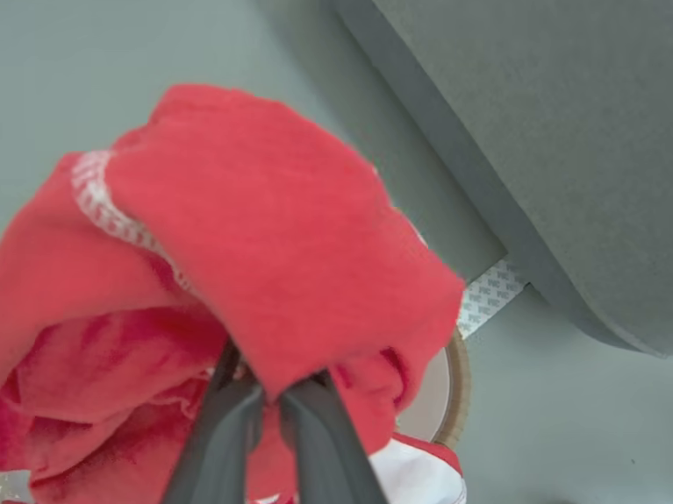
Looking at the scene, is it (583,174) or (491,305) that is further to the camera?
(491,305)

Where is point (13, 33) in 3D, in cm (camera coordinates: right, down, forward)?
(-32.7, -22.7, 39.6)

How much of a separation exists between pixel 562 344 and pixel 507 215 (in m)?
0.214

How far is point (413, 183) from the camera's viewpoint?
0.515 metres

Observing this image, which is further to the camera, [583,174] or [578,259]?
[578,259]

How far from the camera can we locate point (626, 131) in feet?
0.999

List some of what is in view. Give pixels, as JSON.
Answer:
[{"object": "red clothing", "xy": [243, 217]}]

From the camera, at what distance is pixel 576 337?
0.535 metres

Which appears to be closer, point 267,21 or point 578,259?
point 578,259

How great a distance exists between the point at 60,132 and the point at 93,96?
0.172 feet

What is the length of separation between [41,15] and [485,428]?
2.086ft

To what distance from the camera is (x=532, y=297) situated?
0.528 metres

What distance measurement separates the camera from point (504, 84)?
34.5cm

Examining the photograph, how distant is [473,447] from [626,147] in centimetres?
30.3

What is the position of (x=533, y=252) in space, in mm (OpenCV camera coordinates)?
(169, 2, 406)

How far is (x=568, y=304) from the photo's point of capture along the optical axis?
410 millimetres

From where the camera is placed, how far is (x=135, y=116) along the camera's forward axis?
1.371 feet

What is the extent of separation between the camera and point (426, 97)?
1.325 feet
